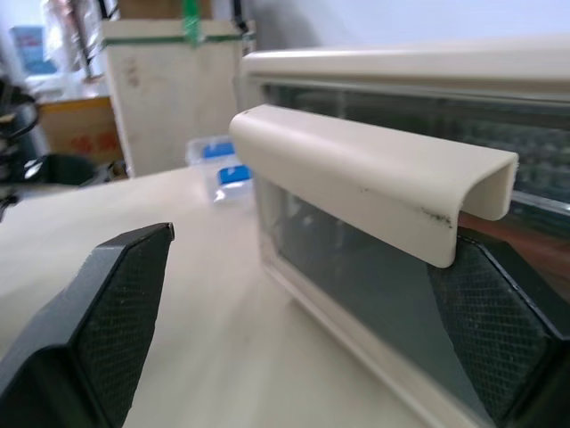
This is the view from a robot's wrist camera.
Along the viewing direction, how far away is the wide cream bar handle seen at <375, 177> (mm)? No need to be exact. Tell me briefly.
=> Roughly 96 millimeters.
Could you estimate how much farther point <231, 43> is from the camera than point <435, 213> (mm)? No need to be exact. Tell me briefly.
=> By about 831 millimeters.
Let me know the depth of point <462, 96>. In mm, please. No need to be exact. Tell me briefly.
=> Roughly 124 millimeters.
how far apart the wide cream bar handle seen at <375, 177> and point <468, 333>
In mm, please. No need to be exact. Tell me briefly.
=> It comes to 44 millimeters.
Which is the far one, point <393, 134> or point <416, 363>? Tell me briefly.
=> Point <416, 363> sits farther back.
